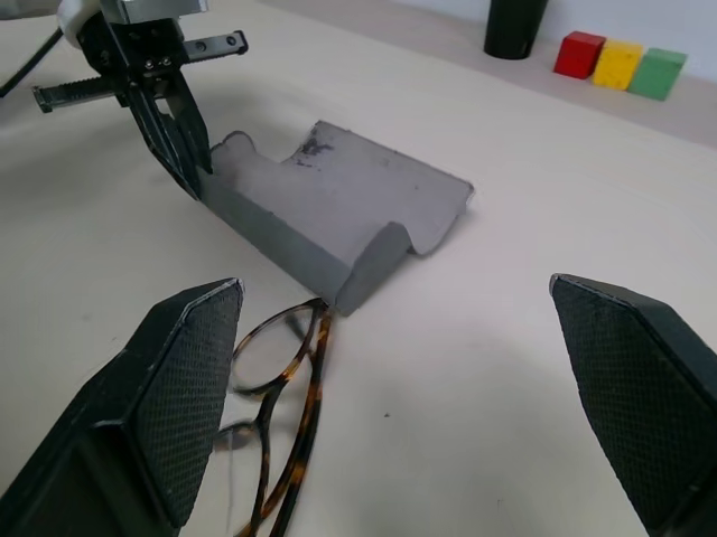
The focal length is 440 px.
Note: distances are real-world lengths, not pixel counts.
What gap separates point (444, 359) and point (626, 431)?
0.137 meters

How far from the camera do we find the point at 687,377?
61mm

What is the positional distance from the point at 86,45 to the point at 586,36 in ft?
1.714

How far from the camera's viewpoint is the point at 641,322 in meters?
0.071

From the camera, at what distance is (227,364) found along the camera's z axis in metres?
0.092

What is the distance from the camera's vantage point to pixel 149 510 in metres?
0.064

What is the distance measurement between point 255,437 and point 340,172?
0.677 feet

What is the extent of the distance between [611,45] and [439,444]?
51.9 cm

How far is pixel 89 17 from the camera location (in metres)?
0.254

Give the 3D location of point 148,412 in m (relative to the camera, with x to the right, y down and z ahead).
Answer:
(-0.028, 0.020, 0.061)

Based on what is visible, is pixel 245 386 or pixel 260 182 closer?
pixel 245 386

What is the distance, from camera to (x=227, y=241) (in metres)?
0.277

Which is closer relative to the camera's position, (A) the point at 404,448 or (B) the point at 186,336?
(B) the point at 186,336

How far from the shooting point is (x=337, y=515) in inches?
6.31

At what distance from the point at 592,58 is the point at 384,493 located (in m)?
0.540

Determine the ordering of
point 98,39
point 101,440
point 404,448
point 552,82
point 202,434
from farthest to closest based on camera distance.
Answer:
1. point 552,82
2. point 98,39
3. point 404,448
4. point 202,434
5. point 101,440

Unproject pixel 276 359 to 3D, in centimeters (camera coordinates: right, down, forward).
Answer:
(-3.6, 4.4, 21.1)

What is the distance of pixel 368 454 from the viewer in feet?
0.581

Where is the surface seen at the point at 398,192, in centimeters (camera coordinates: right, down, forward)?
(3.3, -5.2, 30.3)

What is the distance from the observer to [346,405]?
193 millimetres

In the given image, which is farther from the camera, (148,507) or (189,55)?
(189,55)

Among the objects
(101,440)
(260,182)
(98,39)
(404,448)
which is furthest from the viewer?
(260,182)

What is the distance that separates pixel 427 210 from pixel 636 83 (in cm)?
37.9
